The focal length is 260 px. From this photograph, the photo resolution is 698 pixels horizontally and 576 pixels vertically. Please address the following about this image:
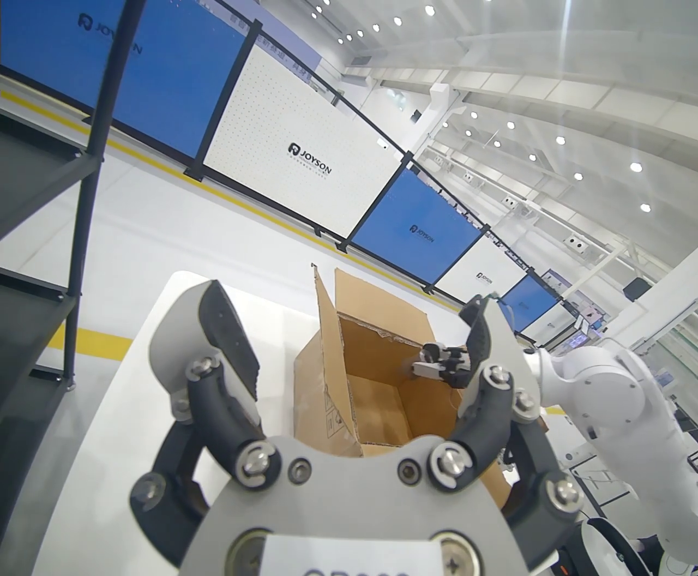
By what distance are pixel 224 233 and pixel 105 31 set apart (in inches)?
56.13

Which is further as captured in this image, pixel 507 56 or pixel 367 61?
pixel 367 61

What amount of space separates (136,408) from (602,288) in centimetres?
757.6

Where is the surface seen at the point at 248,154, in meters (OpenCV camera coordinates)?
(-0.853, -1.084, 2.057)

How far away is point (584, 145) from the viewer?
189.14 inches

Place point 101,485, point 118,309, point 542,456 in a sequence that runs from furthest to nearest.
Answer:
1. point 118,309
2. point 101,485
3. point 542,456

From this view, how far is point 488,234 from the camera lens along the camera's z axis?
3.26 meters

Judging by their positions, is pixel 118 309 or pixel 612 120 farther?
pixel 612 120

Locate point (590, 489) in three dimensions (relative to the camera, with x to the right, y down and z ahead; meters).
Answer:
(2.227, 1.898, 2.209)

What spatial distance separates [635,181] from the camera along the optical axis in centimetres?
455.0

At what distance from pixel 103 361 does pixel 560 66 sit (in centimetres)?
672.8

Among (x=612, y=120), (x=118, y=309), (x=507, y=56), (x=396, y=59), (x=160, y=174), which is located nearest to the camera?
(x=118, y=309)

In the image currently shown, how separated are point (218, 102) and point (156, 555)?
2.37 m

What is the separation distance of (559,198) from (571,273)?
1825 millimetres

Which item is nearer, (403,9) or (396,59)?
(403,9)

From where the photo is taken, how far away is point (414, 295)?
318.8 cm

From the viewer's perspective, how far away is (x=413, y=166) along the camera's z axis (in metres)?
2.46

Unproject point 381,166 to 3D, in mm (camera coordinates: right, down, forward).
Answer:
(252, -1127, 2391)

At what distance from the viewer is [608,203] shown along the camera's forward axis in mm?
5376

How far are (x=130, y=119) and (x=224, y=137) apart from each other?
0.64m

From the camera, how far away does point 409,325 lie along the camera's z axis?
619 millimetres

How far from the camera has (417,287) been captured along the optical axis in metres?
3.49

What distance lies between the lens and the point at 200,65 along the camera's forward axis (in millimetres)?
1635
